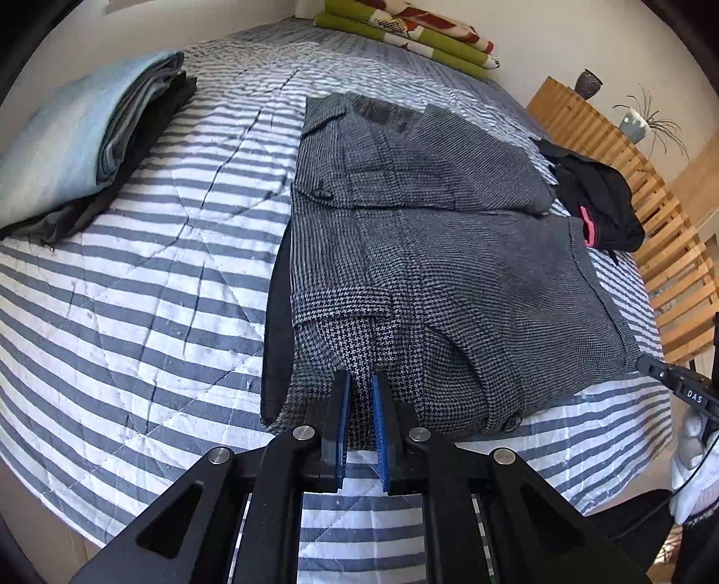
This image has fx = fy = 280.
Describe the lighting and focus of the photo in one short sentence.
The scene is evenly lit and mostly in focus, with wide-angle distortion.
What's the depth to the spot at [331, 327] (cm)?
Close to 13.8 cm.
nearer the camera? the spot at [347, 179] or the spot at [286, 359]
It looks like the spot at [286, 359] is nearer.
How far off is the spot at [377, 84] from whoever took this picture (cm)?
40.3 cm, roughly.
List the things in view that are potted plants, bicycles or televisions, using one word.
Plant
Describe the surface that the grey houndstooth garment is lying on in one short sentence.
It is lying on a bed covered with a striped, quilted bedspread.
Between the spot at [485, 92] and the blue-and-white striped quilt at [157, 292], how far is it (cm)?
~124.3 cm
